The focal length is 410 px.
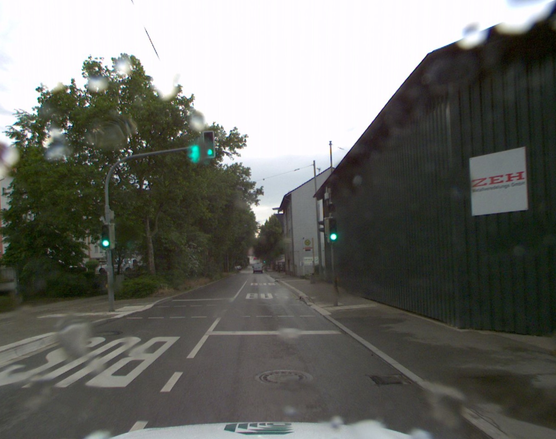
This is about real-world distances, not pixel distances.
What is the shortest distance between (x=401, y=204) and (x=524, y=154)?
425 cm

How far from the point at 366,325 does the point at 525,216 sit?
407 cm

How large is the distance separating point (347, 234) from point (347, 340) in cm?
1152

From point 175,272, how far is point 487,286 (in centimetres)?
1956

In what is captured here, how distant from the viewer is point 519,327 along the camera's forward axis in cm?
821

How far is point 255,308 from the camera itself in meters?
15.1

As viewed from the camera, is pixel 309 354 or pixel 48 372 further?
pixel 309 354

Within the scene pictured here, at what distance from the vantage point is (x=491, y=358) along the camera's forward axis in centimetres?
636

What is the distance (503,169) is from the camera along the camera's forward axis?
869 centimetres

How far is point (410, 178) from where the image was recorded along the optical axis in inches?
464

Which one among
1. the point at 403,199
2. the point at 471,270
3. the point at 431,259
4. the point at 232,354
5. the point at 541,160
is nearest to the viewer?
the point at 232,354

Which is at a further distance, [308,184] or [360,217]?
[308,184]

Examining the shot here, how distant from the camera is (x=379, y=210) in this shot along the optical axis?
14597 mm

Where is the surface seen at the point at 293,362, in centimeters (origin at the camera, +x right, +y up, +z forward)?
(23, -229, 645)

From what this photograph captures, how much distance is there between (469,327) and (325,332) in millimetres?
3066

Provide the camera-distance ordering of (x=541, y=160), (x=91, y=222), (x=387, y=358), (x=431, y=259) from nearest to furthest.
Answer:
(x=387, y=358) < (x=541, y=160) < (x=431, y=259) < (x=91, y=222)

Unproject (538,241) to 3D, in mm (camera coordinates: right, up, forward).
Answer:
(4923, -465, 8166)

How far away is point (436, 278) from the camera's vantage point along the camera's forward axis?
10.2 m

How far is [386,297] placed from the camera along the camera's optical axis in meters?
14.0

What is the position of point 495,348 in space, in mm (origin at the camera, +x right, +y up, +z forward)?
(3686, -2194, 7052)

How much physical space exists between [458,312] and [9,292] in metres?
21.5

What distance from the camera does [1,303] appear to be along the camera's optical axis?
57.2 feet

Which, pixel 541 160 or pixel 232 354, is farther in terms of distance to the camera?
pixel 541 160
